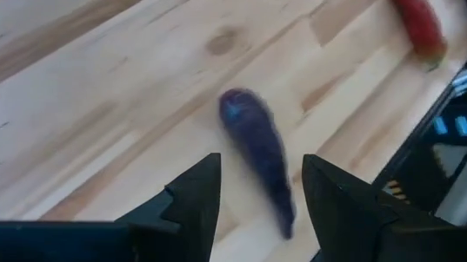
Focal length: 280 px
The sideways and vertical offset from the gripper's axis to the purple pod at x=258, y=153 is 0.4 cm right and 5.5 cm down.
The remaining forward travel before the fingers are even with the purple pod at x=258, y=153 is 11.9 cm.
